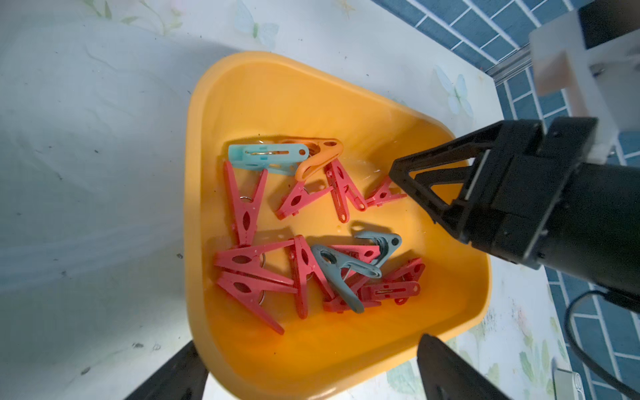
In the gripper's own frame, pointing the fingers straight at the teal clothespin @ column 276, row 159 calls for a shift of 3 cm to the left and 5 cm up.
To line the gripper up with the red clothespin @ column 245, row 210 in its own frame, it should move 5 cm to the left and 2 cm up.
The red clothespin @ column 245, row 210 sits 9 cm from the gripper's fingertips.
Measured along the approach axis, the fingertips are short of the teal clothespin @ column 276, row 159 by 10 cm.
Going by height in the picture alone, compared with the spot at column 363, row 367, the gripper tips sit higher.
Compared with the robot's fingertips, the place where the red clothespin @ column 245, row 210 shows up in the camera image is higher.
